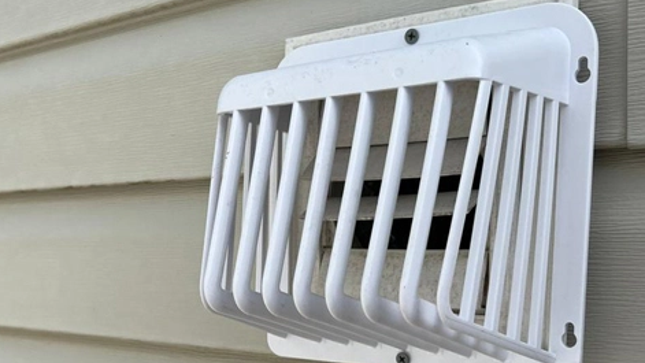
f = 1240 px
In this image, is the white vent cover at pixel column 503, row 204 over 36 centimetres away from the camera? yep
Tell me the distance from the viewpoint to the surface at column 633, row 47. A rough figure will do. 60 centimetres
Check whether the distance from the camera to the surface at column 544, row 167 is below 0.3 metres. nope
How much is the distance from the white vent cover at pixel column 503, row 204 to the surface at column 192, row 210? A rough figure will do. 28 centimetres
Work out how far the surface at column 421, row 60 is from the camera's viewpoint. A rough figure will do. 59 centimetres
